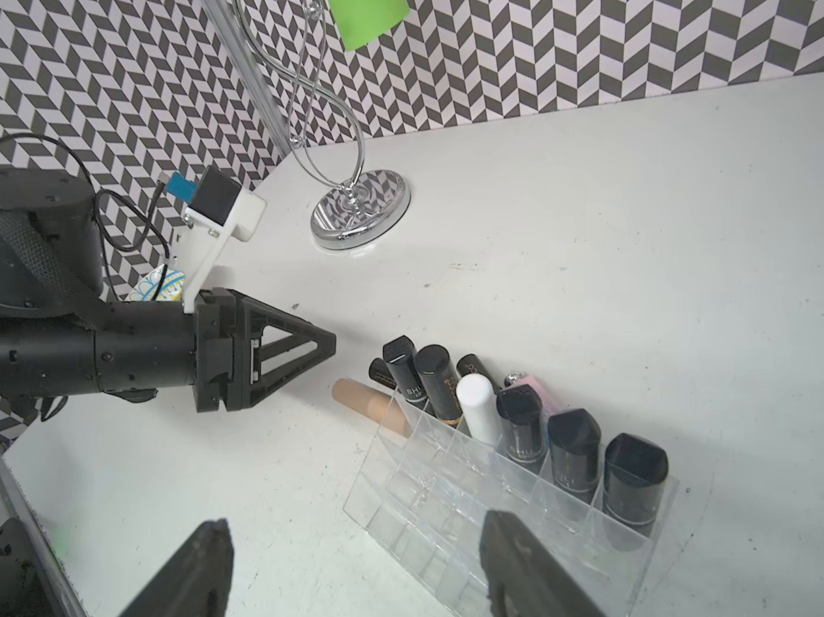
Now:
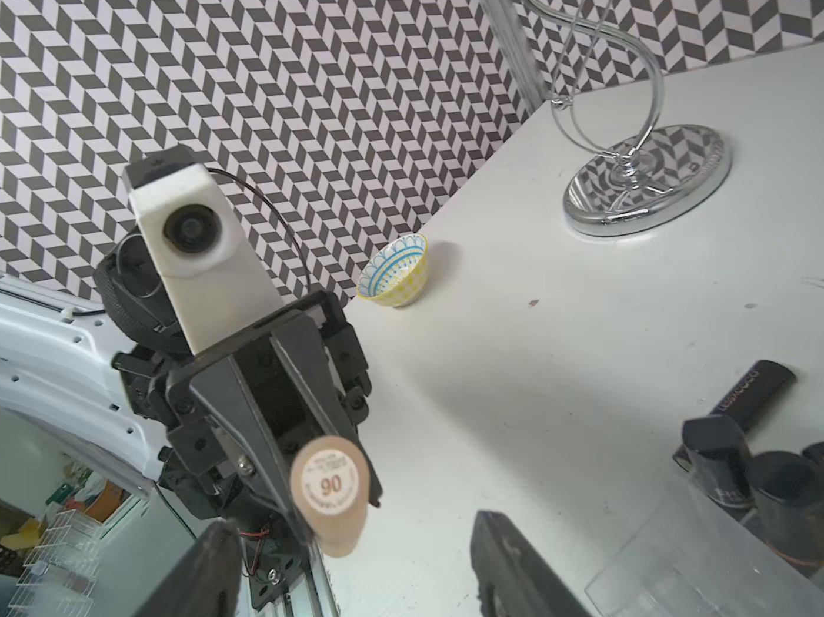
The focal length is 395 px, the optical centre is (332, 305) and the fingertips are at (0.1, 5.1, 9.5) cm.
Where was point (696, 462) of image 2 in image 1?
[393, 373]
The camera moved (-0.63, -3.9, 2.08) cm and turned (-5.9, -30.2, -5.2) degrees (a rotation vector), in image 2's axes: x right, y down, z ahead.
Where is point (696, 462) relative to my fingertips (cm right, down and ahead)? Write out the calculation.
Match in image 1: (393, 373)
Lens distortion: small
Without the rotation = (393, 373) rotated by (5.9, 30.2, 5.2) degrees = (641, 361)
Parallax in y = 361 - 462 = -101 px
Pixels from centre = 361 - 305 = 56 px
Depth = (focal length · move down - pixels from centre · move ahead) / parallax = (395 · (-3.9) - 56 · 2.08) / (-101) = (-1540.5 - 116.48) / (-101) = -1656.98 / (-101) = 16.4 cm
Right of the camera ≈ 15.1 cm
Down from the camera ≈ 6.1 cm
Offset = (right, down, depth) - fingertips = (15.1, 6.1, 16.4) - (0.1, 5.1, 9.5) = (15.0, 1.0, 6.9) cm
If I closed now, would that point be between the fingertips? no
